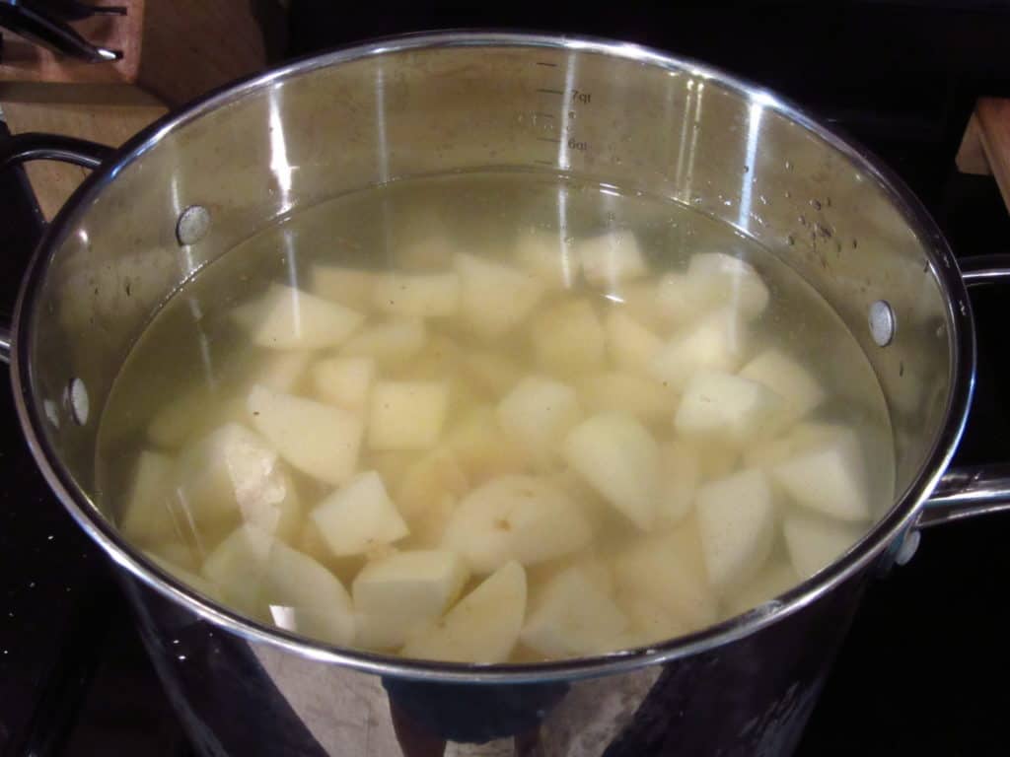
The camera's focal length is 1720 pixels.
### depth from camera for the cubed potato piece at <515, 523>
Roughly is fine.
21 inches

